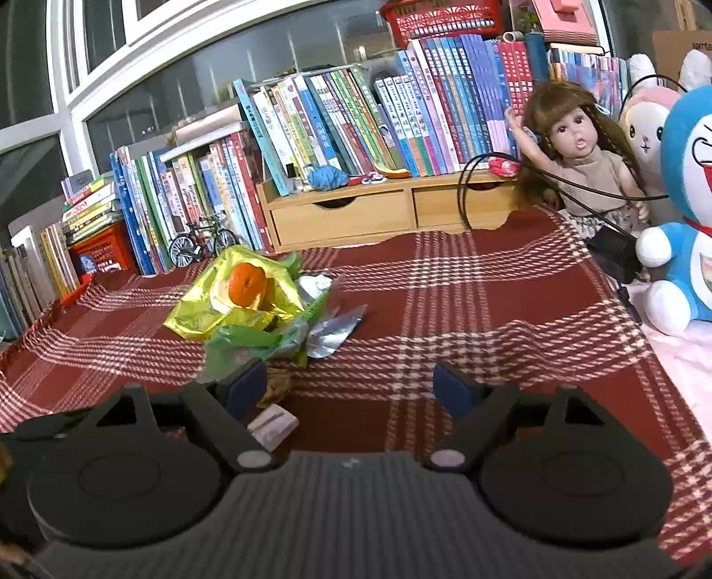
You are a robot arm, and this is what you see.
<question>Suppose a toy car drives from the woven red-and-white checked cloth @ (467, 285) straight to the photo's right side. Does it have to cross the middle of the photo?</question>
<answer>No</answer>
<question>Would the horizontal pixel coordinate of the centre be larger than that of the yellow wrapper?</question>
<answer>Yes</answer>
